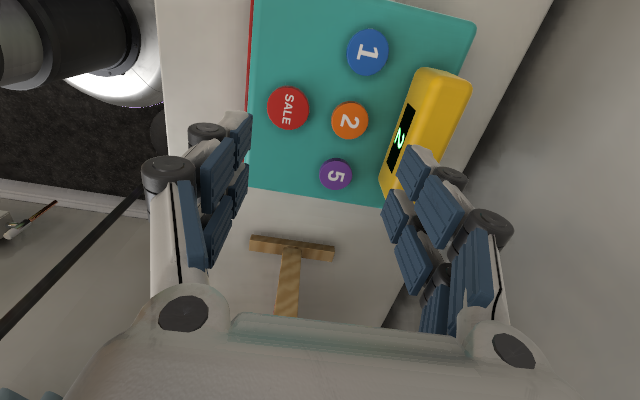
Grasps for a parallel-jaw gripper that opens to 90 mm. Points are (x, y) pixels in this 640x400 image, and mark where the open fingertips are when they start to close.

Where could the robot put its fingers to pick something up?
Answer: [[336, 148], [363, 85]]

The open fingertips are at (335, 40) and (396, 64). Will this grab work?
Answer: Yes

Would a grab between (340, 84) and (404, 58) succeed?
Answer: No

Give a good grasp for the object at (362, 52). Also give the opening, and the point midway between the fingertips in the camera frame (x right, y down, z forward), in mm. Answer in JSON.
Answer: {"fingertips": [[346, 81], [389, 20]], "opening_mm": 58, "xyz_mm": [40, -127, 248]}

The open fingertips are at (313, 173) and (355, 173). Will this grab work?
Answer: Yes

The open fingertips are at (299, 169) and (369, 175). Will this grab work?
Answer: No

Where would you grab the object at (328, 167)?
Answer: [[309, 175], [360, 169]]

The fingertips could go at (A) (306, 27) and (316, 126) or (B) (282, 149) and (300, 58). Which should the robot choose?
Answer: B

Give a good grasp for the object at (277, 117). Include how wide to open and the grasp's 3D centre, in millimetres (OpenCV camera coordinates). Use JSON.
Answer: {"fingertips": [[256, 95], [319, 117]], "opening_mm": 62, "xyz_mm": [-30, -88, 273]}

